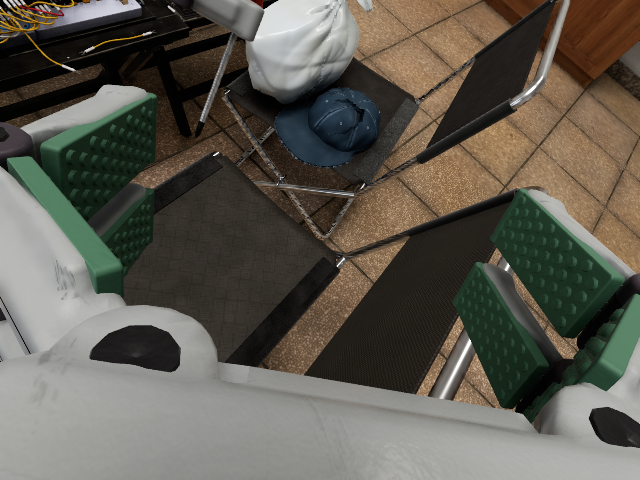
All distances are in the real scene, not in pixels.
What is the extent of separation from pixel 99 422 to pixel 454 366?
12.47 inches

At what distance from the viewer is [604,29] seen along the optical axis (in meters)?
2.015

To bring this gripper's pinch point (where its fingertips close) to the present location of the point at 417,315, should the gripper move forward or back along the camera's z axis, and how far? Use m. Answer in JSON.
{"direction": "forward", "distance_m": 0.294}

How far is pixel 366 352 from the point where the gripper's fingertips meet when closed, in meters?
0.335

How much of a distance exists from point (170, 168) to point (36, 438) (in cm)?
117.6

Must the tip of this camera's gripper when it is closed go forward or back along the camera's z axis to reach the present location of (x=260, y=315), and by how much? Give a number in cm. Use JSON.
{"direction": "forward", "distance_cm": 57.0}

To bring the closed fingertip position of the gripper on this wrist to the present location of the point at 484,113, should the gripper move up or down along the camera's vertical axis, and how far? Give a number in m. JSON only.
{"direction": "up", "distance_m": 0.209}

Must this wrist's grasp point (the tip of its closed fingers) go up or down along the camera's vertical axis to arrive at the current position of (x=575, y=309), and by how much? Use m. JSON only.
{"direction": "down", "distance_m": 0.025}

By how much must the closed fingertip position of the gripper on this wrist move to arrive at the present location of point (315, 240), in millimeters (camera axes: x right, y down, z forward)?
(-12, 10, 681)

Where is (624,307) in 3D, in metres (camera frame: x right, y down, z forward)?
(0.062, 0.014, 0.079)

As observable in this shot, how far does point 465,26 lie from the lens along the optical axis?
209.2 cm

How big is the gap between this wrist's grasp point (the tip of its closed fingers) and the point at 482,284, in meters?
0.058

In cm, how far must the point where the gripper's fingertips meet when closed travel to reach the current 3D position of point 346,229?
109.0

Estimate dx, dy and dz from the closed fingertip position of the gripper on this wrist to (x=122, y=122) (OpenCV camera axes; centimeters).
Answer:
(-5.0, -1.9, -3.7)

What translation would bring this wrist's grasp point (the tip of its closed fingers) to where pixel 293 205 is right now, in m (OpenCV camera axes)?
(-0.085, -0.098, 1.062)

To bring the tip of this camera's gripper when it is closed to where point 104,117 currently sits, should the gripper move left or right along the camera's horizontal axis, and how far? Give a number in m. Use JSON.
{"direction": "left", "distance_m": 0.051}

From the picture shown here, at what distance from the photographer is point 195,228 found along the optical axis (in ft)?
2.420

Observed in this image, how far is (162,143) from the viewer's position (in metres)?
1.138

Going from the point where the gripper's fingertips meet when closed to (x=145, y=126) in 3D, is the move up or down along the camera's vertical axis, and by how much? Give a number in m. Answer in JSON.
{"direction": "up", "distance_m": 0.022}

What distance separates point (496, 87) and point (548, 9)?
0.957ft
